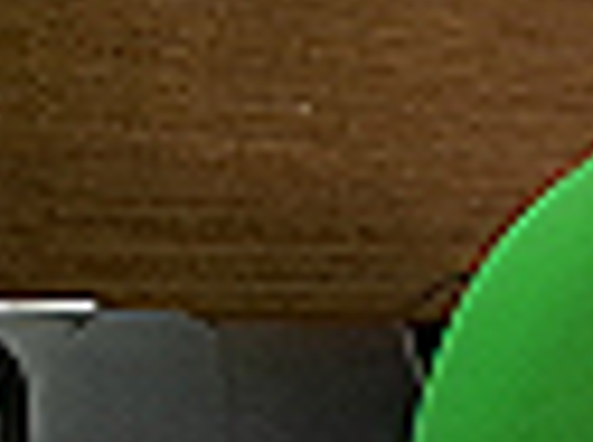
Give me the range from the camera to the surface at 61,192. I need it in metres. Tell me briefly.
The distance between the lens and the surface at 61,192 is 0.828 metres.

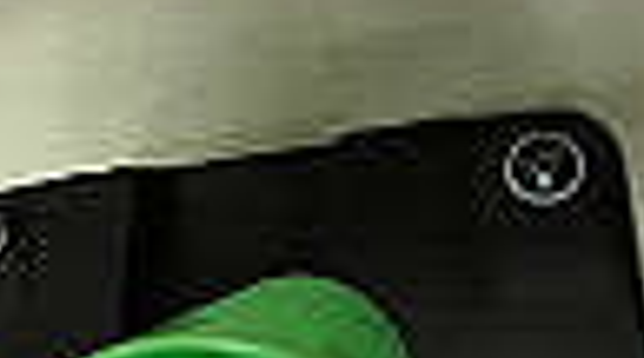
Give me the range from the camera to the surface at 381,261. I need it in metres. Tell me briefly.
The distance between the lens and the surface at 381,261 is 0.455 metres.

